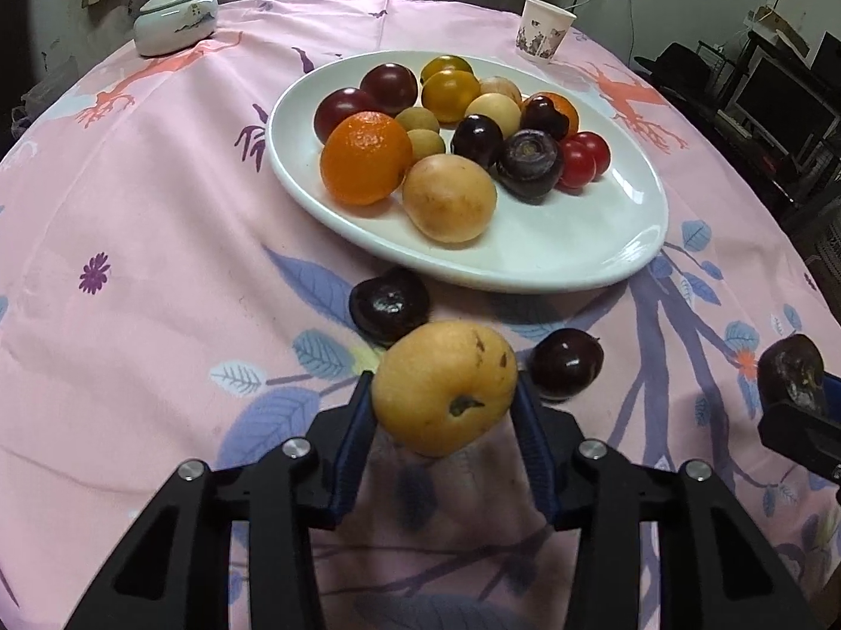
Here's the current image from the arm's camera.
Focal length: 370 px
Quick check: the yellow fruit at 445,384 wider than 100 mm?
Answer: no
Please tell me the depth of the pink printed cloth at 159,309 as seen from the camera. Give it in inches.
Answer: 5.2 in
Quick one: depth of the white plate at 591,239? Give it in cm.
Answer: 20.2 cm
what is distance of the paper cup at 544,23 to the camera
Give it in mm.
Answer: 365 mm
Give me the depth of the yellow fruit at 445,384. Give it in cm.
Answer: 9.6 cm
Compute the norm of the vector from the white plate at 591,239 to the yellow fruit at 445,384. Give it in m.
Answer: 0.147 m
